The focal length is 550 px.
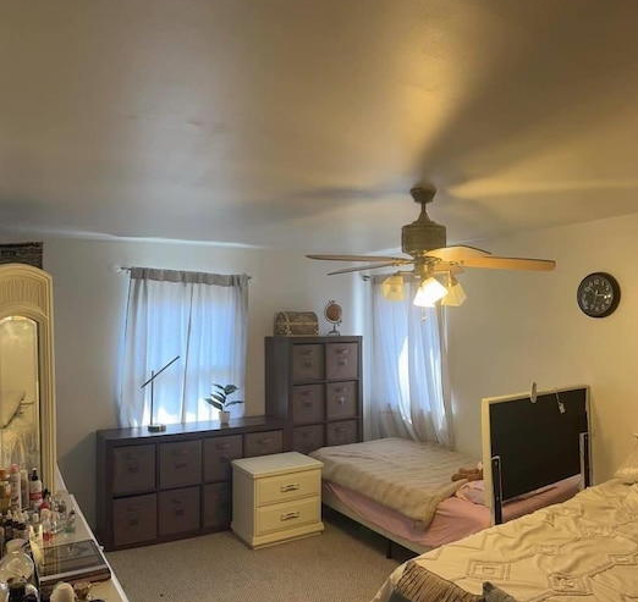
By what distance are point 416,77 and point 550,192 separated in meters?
1.59

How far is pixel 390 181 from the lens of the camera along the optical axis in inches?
101

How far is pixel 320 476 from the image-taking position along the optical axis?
4.22m

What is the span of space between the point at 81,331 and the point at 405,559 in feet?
9.44

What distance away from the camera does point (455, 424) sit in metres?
4.58

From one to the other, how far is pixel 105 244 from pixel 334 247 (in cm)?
187

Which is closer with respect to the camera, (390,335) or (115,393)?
(115,393)

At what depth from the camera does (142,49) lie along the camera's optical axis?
4.47 feet

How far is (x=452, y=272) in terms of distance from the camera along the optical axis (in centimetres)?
288

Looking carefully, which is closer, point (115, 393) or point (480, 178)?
point (480, 178)

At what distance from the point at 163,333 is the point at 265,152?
2652 millimetres

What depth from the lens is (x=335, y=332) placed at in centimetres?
524

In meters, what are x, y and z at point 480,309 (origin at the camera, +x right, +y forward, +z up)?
(1.28, 4.36, -0.07)

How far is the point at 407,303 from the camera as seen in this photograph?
5049 millimetres

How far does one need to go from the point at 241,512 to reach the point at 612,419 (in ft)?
8.70

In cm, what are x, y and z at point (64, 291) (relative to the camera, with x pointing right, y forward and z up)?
(-192, 412, 7)

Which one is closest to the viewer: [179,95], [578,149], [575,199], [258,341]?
[179,95]

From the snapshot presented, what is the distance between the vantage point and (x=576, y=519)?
8.65ft

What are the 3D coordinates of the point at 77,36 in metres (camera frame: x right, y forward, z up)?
(-0.57, 1.30, 0.62)

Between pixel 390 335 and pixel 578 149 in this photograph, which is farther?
pixel 390 335

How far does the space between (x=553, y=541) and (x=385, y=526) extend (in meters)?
1.45

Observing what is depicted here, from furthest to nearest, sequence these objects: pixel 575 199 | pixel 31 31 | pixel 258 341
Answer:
pixel 258 341
pixel 575 199
pixel 31 31

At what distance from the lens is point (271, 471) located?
13.1 ft
